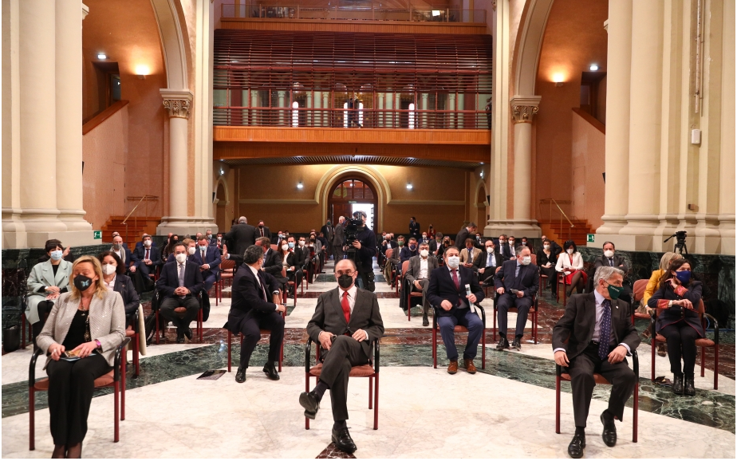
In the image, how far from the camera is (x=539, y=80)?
1603 cm

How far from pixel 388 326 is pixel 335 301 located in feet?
11.3

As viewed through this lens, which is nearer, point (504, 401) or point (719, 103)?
point (504, 401)

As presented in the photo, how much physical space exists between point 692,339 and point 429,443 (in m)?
2.55

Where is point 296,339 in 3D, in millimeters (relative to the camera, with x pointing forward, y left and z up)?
(6844, 833, -1256)

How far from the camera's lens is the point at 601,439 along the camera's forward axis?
3787 millimetres

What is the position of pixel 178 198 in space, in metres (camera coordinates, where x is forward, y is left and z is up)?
(15.57, 4.99, 0.85)

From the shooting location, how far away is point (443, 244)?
1300 centimetres

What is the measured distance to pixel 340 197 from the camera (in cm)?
2505

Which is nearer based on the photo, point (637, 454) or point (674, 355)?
point (637, 454)

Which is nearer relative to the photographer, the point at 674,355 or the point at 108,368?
the point at 108,368

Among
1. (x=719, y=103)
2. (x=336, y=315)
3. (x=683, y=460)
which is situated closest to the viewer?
(x=683, y=460)

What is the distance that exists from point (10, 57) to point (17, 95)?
1.43 feet

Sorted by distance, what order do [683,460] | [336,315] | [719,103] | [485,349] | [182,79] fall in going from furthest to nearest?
[182,79]
[719,103]
[485,349]
[336,315]
[683,460]

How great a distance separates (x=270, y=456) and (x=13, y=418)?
1927 millimetres

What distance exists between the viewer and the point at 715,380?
483 cm

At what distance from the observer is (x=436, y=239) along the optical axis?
13789mm

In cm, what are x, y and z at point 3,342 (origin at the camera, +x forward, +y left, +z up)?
(582, 358, -110)

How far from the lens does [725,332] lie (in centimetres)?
675

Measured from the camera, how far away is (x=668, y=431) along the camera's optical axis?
3.89 metres

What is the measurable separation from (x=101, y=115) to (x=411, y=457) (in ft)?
45.7

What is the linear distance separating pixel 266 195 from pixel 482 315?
19.3m

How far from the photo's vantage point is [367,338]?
4.12 metres
